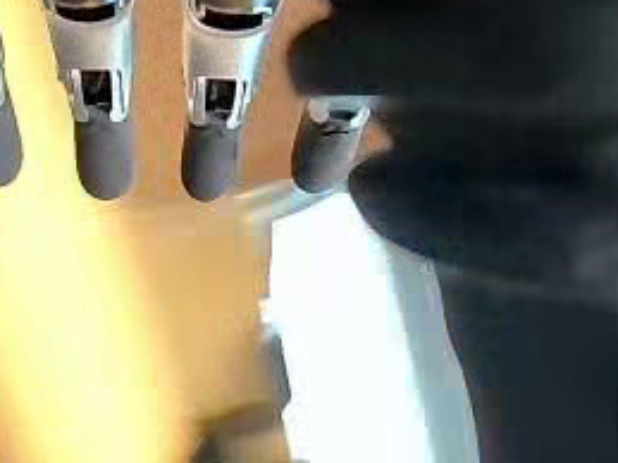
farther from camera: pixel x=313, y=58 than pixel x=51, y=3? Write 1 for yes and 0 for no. 0
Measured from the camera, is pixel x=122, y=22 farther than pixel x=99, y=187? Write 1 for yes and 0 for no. 0
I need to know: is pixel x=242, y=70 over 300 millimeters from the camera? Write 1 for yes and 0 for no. 0
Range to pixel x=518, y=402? approximately 68 millimeters
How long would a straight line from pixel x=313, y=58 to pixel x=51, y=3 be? approximately 82 millimeters
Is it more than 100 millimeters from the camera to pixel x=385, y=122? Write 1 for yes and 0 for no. 0
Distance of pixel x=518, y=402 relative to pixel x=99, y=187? approximately 149 millimeters
